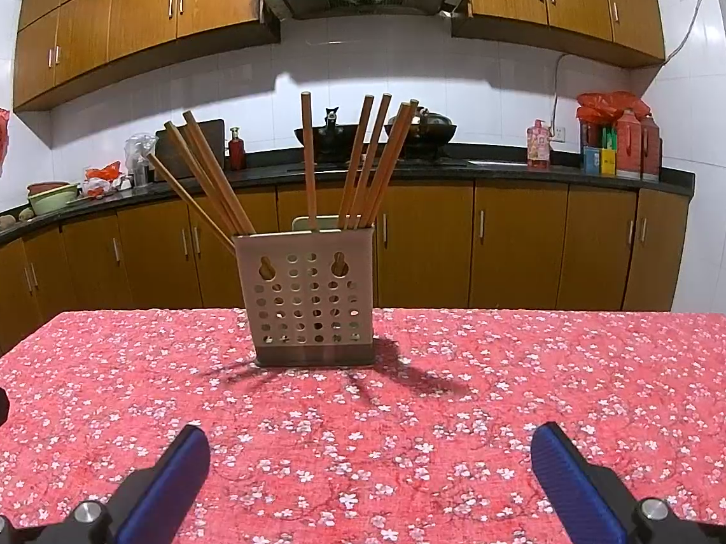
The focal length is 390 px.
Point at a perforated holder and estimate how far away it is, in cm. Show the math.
Pixel: (307, 286)
Edges: (244, 299), (372, 296)
Size in the image = sqrt((372 - 244)^2 + (299 - 296)^2) = 128 px
True size ≈ 12.9 cm
Depth = focal length * true size / size in the image = 390 * 12.9 / 128 = 39.3 cm
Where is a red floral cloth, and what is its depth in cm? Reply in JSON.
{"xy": [371, 522], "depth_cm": 23.1}
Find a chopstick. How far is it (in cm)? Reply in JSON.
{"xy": [364, 180], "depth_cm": 31.5}
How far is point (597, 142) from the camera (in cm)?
172.9
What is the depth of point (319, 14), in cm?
152.6
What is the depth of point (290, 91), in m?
1.747
